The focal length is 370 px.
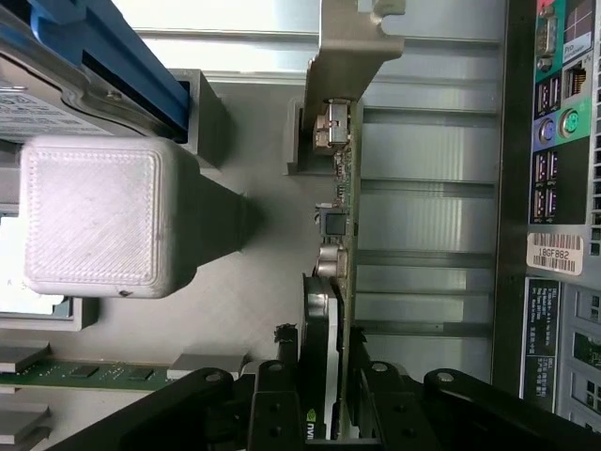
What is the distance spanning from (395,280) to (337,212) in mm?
92

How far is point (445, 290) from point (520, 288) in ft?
0.123

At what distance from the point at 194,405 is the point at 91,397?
158 mm

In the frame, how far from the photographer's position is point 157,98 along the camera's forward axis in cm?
13.3

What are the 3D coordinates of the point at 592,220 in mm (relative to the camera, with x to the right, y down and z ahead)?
(120, -4, 150)

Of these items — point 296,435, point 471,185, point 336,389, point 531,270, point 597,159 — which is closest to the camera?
point 296,435

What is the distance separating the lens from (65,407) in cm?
20.7

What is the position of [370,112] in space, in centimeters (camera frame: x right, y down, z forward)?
(4.0, -6.7, 20.9)

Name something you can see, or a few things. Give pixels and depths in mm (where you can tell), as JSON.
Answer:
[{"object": "gpu", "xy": [339, 235]}, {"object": "grey block", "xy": [94, 215], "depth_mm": 62}, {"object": "silvery bracket", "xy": [349, 56]}]

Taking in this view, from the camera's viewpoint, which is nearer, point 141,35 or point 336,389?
point 336,389

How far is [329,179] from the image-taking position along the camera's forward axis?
0.204 meters

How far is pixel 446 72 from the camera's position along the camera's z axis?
20.7 centimetres

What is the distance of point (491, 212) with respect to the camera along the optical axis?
207mm

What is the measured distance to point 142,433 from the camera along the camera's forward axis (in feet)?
0.256

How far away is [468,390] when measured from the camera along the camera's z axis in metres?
0.095

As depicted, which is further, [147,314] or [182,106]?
[147,314]

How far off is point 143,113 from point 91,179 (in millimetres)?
81

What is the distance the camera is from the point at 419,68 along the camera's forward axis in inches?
8.14
